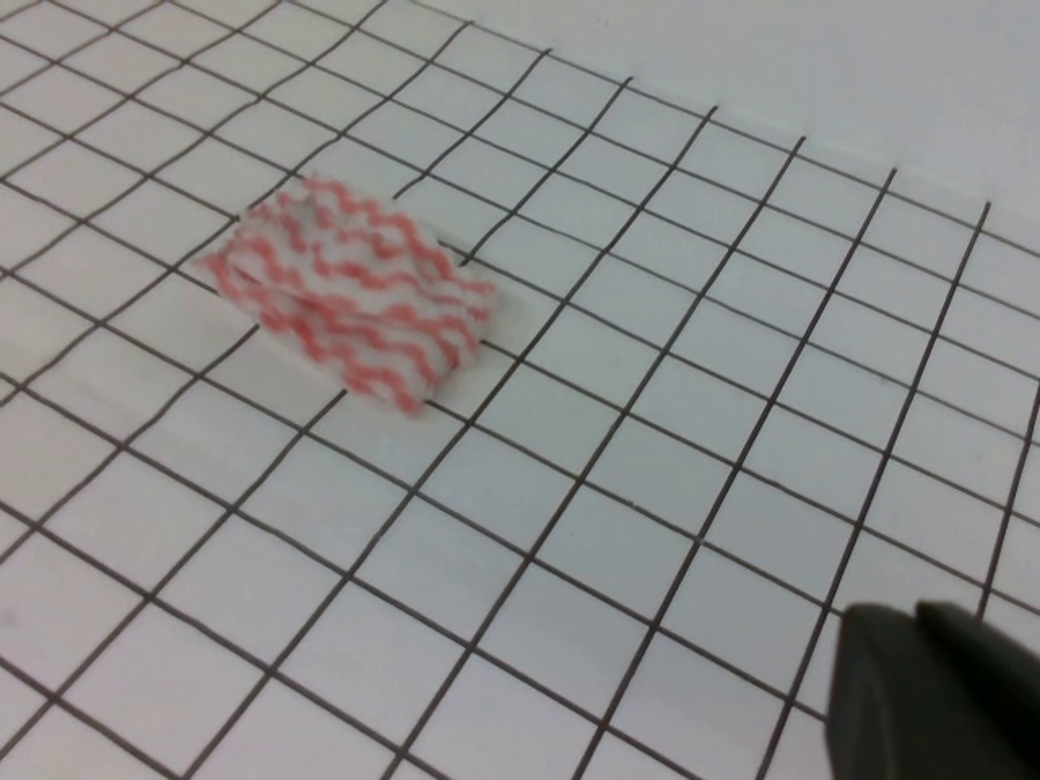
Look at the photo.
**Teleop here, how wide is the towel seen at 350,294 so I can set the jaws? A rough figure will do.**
11cm

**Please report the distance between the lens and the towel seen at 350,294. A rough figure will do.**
38cm

